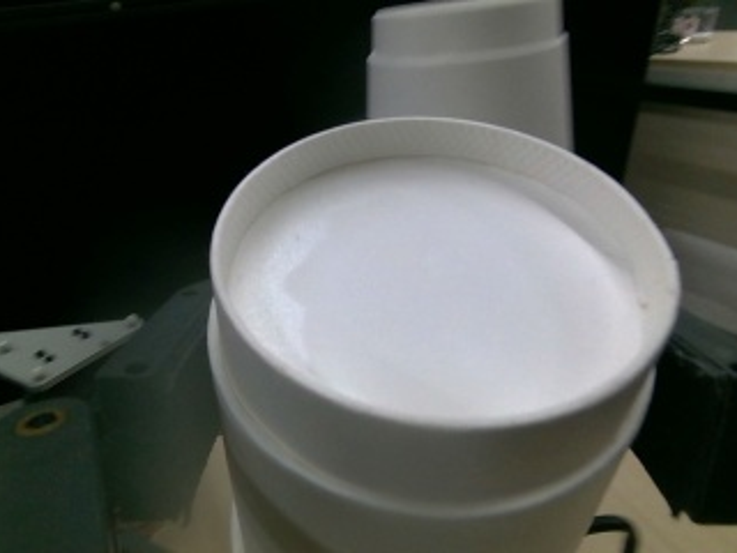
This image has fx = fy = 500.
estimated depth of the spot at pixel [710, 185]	139.1 centimetres
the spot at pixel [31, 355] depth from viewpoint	25.8 centimetres
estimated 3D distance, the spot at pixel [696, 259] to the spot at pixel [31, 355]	168.7 centimetres
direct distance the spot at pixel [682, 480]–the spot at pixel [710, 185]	161.9 centimetres
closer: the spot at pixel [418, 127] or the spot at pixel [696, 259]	The spot at pixel [418, 127]
